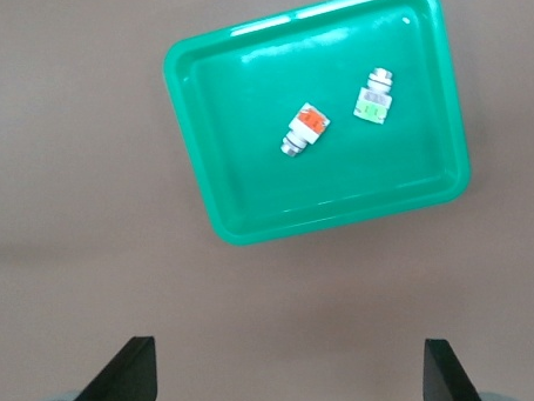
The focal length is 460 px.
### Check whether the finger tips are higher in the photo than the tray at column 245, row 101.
No.

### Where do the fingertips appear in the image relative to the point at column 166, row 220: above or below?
Below.

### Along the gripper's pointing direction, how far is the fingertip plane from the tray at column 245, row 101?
42.1 cm.

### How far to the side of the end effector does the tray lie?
8.4 cm to the left.

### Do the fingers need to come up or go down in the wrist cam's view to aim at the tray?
Up.

